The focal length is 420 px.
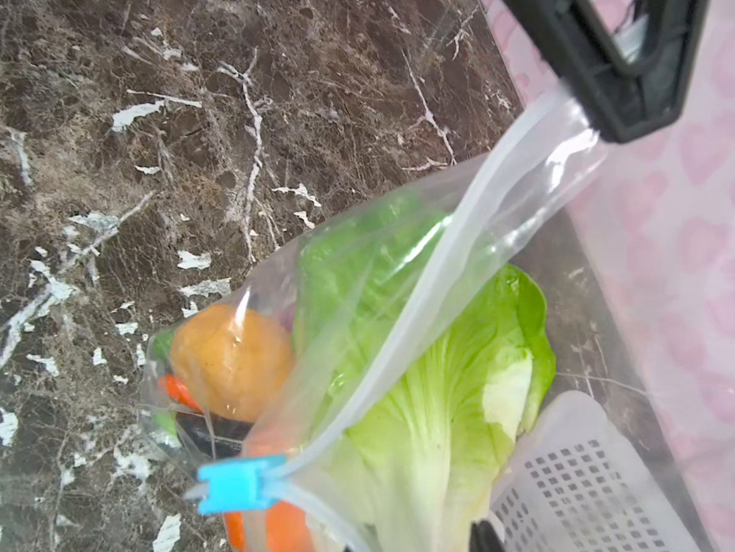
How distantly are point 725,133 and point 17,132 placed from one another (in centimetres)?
67.0

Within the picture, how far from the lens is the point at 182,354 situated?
0.262m

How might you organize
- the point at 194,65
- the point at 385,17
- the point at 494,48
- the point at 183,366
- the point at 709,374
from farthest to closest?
the point at 494,48, the point at 385,17, the point at 709,374, the point at 194,65, the point at 183,366

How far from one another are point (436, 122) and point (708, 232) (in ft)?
1.179

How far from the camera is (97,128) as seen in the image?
1.206 ft

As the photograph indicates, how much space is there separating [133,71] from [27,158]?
0.114 meters

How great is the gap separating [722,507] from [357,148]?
61.5cm

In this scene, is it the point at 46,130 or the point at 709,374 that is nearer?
the point at 46,130

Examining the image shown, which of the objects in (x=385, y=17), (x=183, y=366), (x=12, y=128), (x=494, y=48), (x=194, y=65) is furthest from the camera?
(x=494, y=48)

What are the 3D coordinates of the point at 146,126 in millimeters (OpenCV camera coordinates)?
(-179, -114, 384)

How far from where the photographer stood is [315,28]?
0.517m

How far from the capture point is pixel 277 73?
18.37 inches

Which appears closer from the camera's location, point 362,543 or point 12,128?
point 362,543

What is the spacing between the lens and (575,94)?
0.092 m

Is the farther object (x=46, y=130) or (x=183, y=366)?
(x=46, y=130)

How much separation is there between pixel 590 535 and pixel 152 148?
0.492m

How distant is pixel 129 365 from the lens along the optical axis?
307 millimetres

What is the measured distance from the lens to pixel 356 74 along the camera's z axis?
0.515 meters

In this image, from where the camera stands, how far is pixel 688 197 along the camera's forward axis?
47.9 cm

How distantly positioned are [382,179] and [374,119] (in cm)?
7.9

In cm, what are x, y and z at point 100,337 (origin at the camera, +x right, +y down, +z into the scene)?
(-17.7, 4.0, 30.7)

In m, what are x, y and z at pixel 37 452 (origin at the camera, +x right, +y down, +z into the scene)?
(-0.193, 0.099, 0.270)

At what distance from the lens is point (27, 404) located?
278mm
